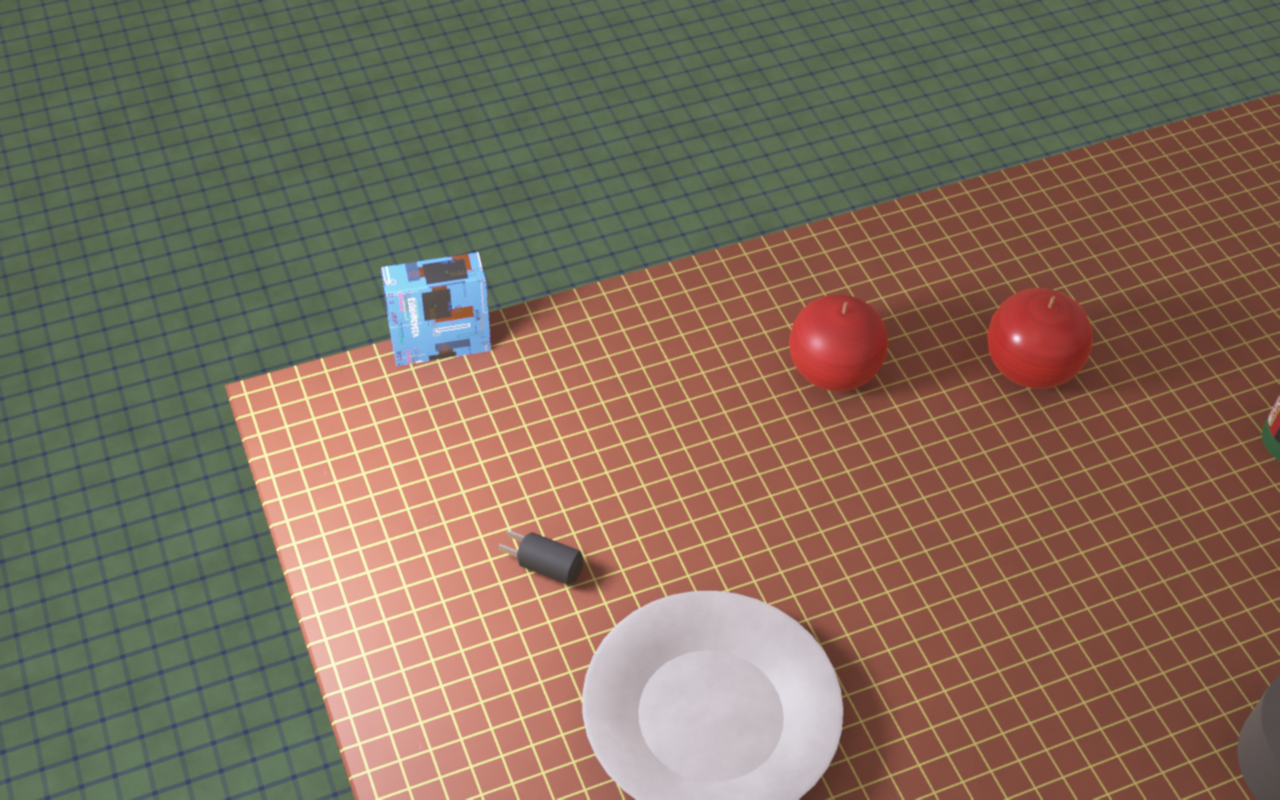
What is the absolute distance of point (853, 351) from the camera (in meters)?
1.19

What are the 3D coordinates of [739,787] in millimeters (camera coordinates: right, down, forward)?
(63, 245, 1028)

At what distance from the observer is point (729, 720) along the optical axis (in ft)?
3.48

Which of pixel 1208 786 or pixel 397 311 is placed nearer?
pixel 1208 786

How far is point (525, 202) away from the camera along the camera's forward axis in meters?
2.59

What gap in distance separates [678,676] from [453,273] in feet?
1.12

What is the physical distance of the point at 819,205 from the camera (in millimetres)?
2603

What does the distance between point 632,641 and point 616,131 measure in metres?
1.73

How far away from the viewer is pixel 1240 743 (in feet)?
3.47

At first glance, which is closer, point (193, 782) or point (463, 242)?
point (193, 782)

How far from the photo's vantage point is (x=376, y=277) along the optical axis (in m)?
2.48

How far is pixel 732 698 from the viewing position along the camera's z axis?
3.516 feet

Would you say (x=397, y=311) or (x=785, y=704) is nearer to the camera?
(x=785, y=704)

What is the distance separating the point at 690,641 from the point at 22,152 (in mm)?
1935

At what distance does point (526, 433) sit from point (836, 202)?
1494 mm

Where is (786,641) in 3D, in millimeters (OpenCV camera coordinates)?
(98, 161, 1087)

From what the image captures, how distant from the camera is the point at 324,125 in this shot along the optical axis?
2691mm
